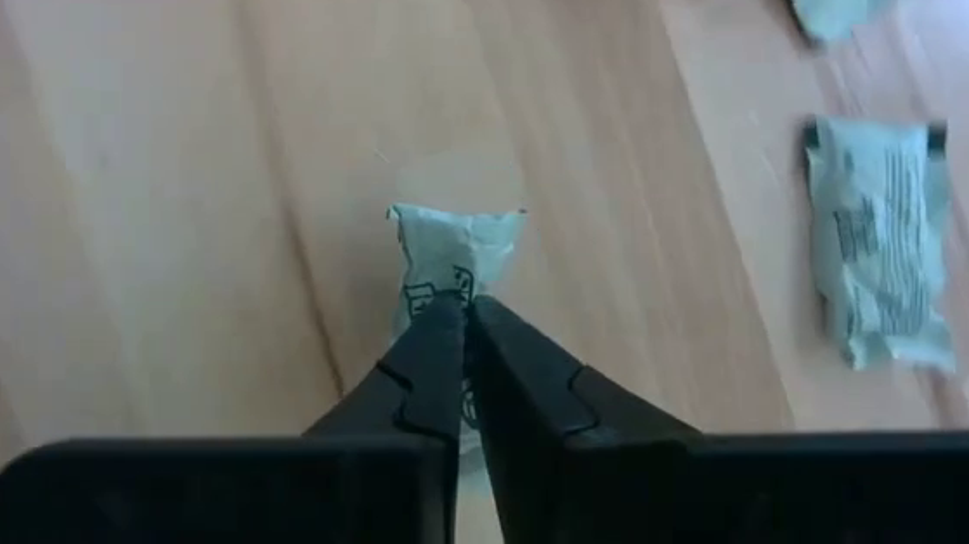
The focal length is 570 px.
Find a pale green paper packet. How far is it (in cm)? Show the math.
Position in the image: (879, 182)
Endpoints: (876, 123), (883, 359)
Span in the image = sqrt((883 - 876)^2 + (359 - 123)^2) = 236 px
True span: about 5.3 cm
Distance = focal length * true span / span in the image = 570 * 5.3 / 236 = 12.8 cm
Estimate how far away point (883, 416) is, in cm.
13.0
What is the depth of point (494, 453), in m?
0.088
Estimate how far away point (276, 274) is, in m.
0.117
